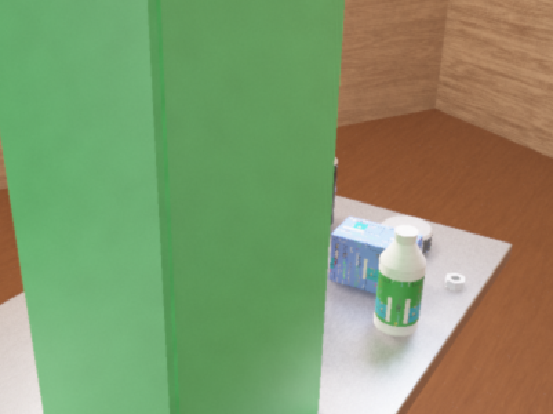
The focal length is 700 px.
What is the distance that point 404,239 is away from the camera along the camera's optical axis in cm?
90.7

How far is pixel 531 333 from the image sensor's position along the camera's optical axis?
2.41 m

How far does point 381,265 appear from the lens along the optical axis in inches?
36.74

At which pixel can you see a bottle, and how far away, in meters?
[400, 284], 0.920 meters

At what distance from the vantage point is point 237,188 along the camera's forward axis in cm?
54.8

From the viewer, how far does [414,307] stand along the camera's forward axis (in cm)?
94.0

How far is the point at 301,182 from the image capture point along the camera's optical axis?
24.95 inches

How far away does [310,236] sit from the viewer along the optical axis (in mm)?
680

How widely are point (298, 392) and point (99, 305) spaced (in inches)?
11.09

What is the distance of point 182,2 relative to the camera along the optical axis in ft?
1.44

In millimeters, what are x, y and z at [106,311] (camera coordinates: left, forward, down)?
(135, 557, 83)

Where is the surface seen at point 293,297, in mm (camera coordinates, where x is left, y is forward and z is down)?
(-16, 682, 87)
